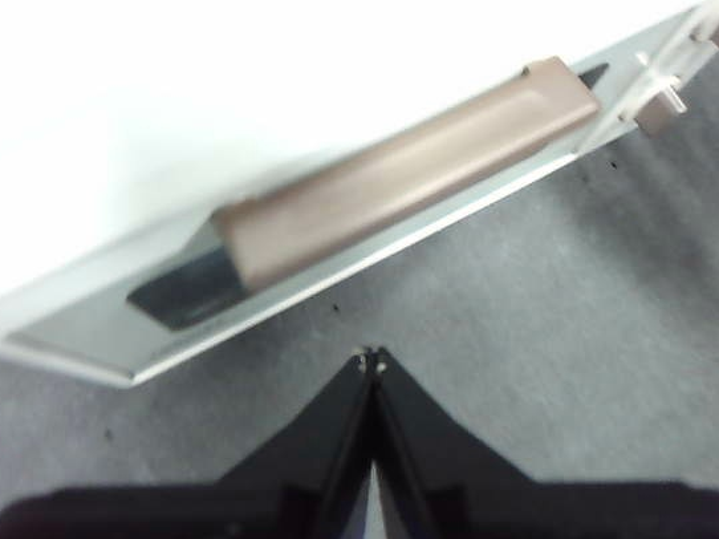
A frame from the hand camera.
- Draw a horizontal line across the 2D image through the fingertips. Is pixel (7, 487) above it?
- no
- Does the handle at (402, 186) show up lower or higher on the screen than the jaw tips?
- higher
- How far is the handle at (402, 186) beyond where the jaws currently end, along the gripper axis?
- approximately 3.3in
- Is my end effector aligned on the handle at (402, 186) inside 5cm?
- yes
